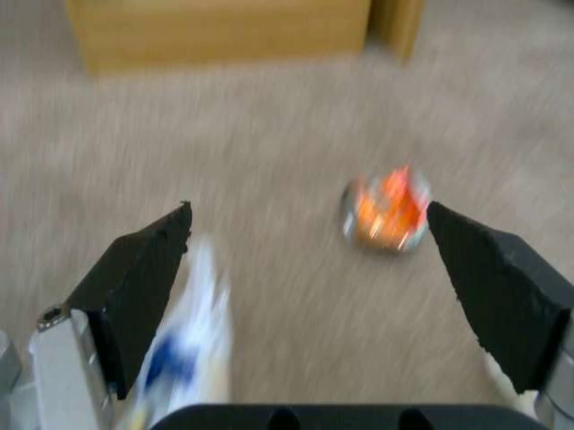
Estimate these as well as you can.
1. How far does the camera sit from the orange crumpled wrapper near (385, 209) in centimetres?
33.4
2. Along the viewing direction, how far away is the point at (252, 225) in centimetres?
36.3
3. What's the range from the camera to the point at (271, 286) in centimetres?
31.5
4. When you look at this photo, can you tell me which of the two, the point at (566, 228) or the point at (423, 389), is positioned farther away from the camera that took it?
point at (566, 228)
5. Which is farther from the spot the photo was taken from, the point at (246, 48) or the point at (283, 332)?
point at (246, 48)
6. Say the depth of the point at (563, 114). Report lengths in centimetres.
55.4
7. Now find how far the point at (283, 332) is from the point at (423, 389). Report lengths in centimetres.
13.3
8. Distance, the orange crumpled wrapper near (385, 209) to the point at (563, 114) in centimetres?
49.6
